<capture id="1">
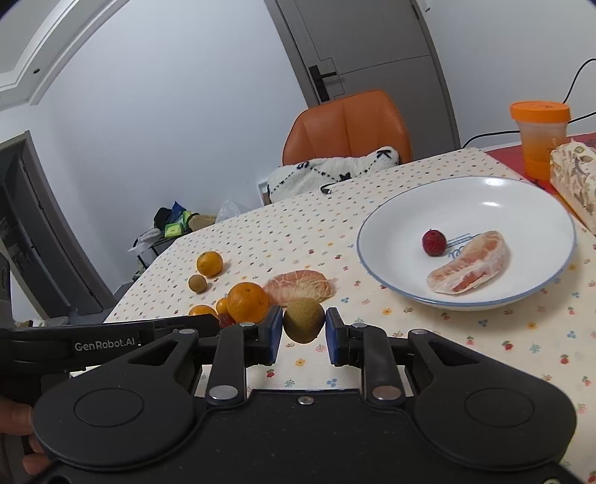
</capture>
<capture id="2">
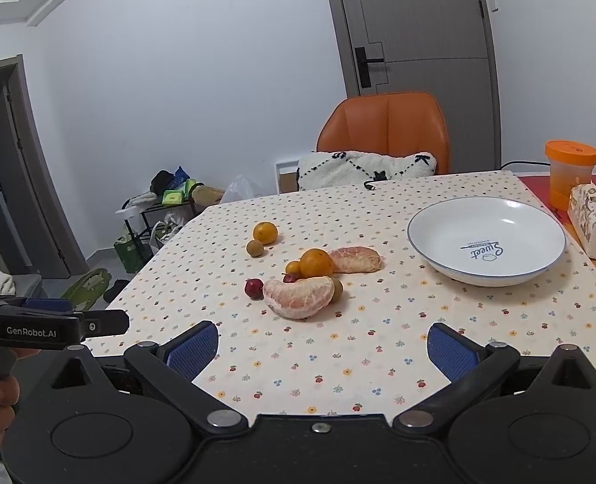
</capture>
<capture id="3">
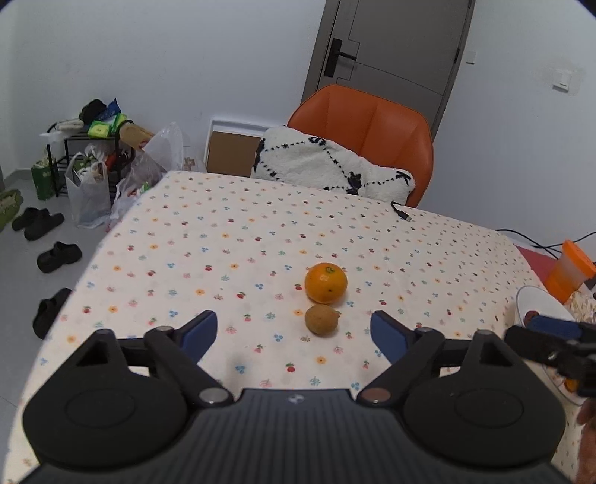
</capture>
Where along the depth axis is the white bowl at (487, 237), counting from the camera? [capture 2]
37.3cm
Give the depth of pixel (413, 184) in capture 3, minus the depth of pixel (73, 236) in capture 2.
-157.3cm
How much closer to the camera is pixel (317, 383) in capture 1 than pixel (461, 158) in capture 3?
104.6cm
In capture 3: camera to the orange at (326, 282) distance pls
22.8cm
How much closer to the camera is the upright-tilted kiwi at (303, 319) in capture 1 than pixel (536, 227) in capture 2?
21.0cm
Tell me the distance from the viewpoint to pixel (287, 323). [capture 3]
21.9cm
